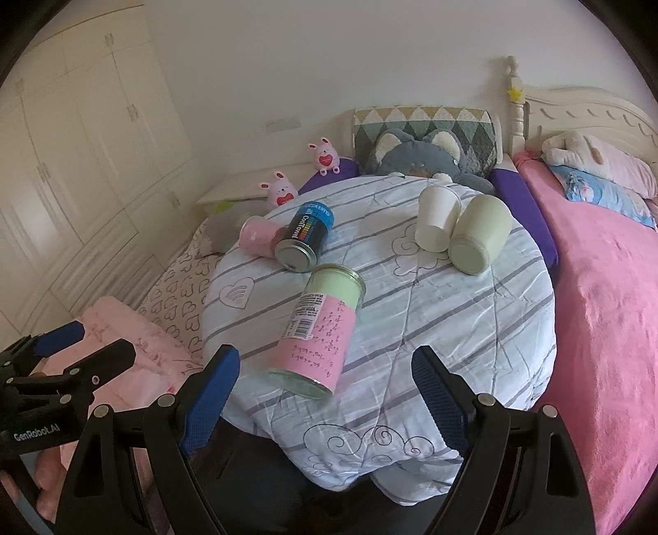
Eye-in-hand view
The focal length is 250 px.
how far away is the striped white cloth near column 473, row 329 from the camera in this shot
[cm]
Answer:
That's 24.0cm.
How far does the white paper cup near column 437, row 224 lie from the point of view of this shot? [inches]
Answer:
Estimated at 12.0in.
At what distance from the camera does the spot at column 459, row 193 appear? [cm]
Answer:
Somewhere near 43.8cm.
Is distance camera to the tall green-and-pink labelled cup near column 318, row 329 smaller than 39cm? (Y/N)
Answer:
Y
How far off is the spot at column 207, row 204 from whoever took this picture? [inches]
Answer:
61.5in.
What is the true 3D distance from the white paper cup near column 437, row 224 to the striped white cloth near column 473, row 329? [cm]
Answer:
roughly 14.4cm
